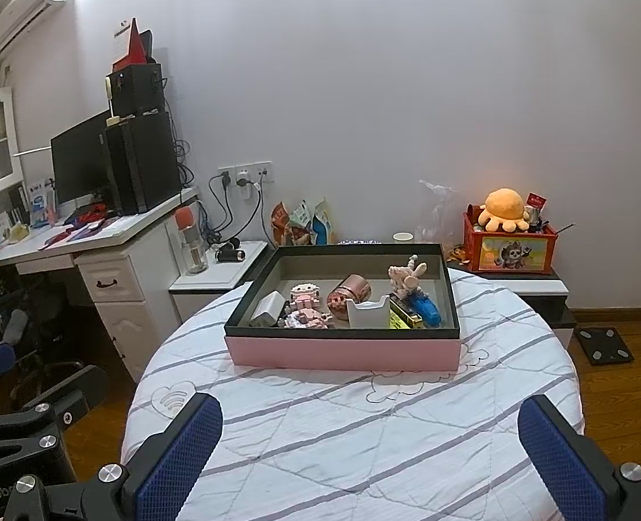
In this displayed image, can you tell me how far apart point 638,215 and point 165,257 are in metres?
2.055

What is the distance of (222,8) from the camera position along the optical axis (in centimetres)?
117.6

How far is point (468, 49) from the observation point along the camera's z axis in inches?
42.24

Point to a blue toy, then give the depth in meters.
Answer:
(426, 309), 0.467 meters

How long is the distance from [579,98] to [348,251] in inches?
48.21

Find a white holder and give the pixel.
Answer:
(369, 312)

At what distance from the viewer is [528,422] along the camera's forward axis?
0.089 metres

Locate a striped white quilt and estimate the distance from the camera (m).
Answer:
(352, 456), 0.298 m

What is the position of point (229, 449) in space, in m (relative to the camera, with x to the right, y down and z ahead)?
(-0.099, 0.190, 0.319)

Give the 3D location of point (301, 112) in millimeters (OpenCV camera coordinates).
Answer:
(-87, -584, 1317)

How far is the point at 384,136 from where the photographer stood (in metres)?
1.285

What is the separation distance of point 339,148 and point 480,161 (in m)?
0.549

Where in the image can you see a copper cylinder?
(349, 292)

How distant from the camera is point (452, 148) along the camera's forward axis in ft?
4.079

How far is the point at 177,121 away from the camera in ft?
4.699

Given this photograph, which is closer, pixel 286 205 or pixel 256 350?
pixel 256 350

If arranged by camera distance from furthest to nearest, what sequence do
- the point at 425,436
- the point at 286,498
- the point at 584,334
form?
the point at 584,334 > the point at 425,436 > the point at 286,498

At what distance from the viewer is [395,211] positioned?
1402mm

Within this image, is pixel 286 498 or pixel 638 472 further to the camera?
pixel 286 498

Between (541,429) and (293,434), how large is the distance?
0.298 meters

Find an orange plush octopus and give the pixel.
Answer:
(507, 209)

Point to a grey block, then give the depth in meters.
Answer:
[268,309], 0.484 meters

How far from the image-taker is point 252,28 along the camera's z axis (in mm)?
1200
